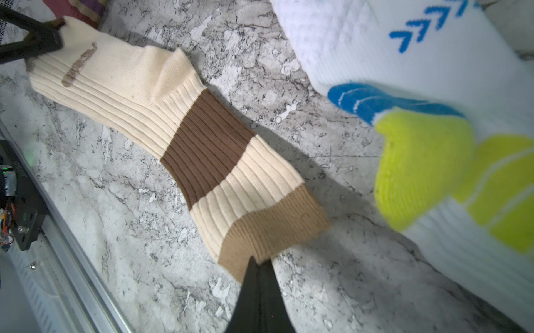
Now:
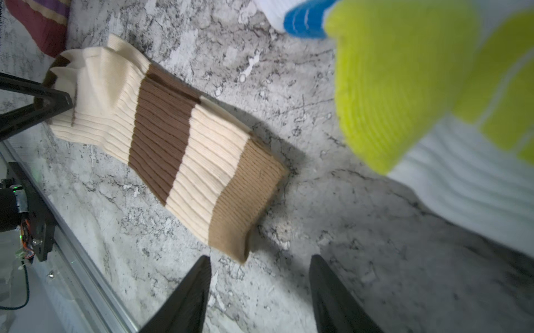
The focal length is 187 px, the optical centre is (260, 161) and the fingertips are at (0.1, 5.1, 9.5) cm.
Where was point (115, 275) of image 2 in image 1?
[113, 275]
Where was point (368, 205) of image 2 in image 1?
[375, 246]
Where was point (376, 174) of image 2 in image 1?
[387, 225]
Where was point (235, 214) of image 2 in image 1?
[258, 237]
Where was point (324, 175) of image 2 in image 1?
[341, 216]
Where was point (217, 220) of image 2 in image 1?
[233, 235]
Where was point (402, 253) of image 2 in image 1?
[397, 289]
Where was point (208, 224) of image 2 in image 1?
[223, 239]
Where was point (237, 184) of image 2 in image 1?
[271, 213]
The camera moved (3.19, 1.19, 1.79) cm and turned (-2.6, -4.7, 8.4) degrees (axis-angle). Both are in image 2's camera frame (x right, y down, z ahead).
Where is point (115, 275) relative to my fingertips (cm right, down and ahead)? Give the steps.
In image 1: (113, 275)
Lens distortion: small
Corrected for the turn = (113, 275) rotated by (2.6, 4.7, -8.4) degrees = (156, 275)
Parallax in x = 156 - 115 = 41 px
Pixels from centre = 156 - 260 = -104 px
Depth = (focal length · move right - pixels from centre · move ahead) / parallax = (187 · 3.19 - (-104) · 1.79) / 41 = (596.53 - (-186.16)) / 41 = 782.69 / 41 = 19.1 cm
Right of the camera ≈ -14.8 cm
Down from the camera ≈ 10.9 cm
Offset = (right, down, depth) - fingertips = (-14.8, 10.9, 19.1) - (0.1, 5.1, 9.5) = (-14.9, 5.8, 9.6) cm
Between the fingers? no
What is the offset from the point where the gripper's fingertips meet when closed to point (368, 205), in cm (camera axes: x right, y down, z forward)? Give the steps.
In image 1: (375, 246)
Lens distortion: small
Corrected for the turn = (375, 246) rotated by (2.6, 4.7, -8.4) degrees = (406, 221)
Parallax in x = 406 - 368 = 38 px
Pixels from centre = 406 - 260 = 146 px
Depth = (focal length · move right - pixels from centre · move ahead) / parallax = (187 · 3.19 - 146 · 1.79) / 38 = (596.53 - 261.34) / 38 = 335.19 / 38 = 8.8 cm
Right of the camera = (x - centre x) · depth / focal length = (368 - 260) · 8.8 / 187 = 5.1 cm
Down from the camera = (y - centre y) · depth / focal length = (205 - 161) · 8.8 / 187 = 2.1 cm
Offset = (right, down, depth) - fingertips = (5.1, 2.1, 8.8) - (0.1, 5.1, 9.5) = (5.0, -3.0, -0.7) cm
Between the fingers? no
